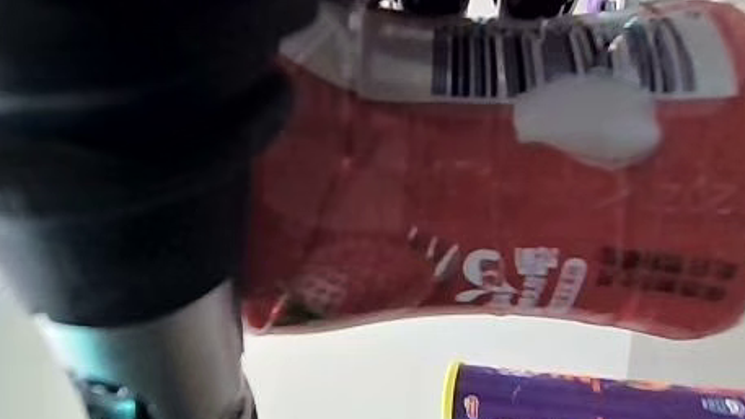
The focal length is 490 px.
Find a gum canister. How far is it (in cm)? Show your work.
Position in the image: (532, 183)
Edge pixels: (518, 312), (523, 22)
Size in the image = sqrt((523 - 518)^2 + (312 - 22)^2) = 290 px
Real size ≈ 5.5 cm
Distance = focal length * real size / size in the image = 490 * 5.5 / 290 = 9.3 cm
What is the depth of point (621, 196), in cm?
8.4
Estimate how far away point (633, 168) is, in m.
0.084
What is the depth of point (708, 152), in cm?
8.2
